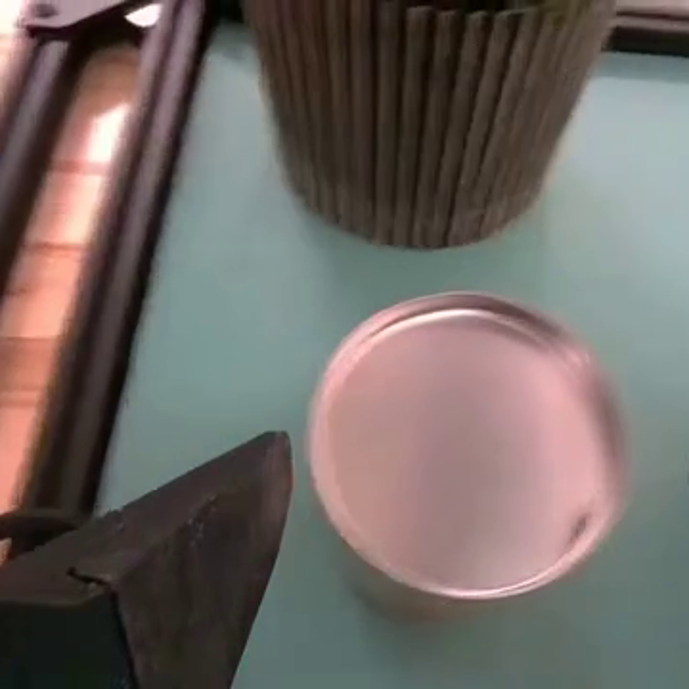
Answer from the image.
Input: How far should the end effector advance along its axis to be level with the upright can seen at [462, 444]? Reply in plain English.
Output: Moving straight along its axis, the tool tip reaches the level of the upright can seen at [462, 444] after 23mm.
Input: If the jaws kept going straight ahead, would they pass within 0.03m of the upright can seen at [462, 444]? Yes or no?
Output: Yes.
